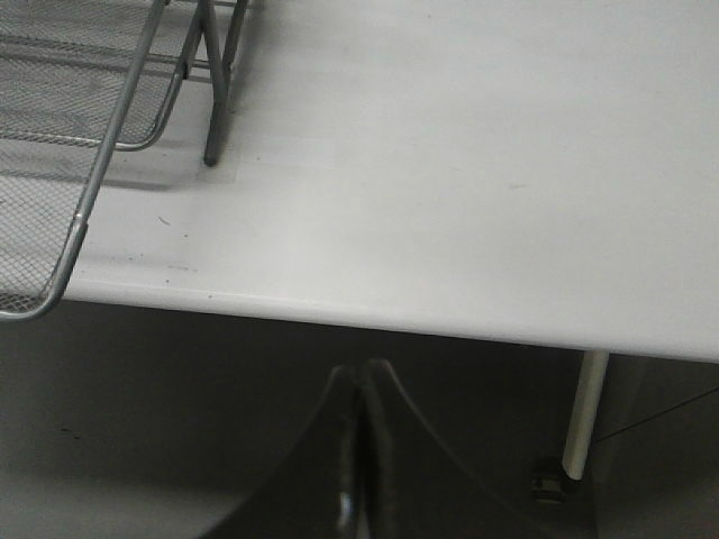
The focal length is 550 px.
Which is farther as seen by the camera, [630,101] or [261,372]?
[261,372]

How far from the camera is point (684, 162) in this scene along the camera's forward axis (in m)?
0.468

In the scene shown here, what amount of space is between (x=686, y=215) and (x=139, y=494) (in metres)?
0.964

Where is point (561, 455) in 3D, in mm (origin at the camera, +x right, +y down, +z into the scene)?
(386, 374, 1049)

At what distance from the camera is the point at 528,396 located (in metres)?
1.094

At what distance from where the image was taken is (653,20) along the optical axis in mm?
553

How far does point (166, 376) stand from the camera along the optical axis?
42.76 inches

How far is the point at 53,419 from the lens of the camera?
3.431 ft

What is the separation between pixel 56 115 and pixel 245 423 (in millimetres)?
754

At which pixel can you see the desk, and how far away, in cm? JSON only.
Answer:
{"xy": [448, 168], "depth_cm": 44.9}

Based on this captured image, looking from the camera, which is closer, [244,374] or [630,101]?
[630,101]

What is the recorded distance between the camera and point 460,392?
1091 mm

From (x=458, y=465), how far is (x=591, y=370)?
0.854 metres

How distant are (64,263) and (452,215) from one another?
27.0cm

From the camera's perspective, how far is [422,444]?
8.1 centimetres

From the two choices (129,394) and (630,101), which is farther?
(129,394)

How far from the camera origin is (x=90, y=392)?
1067mm

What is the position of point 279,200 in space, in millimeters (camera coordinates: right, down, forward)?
(-59, -43, 424)
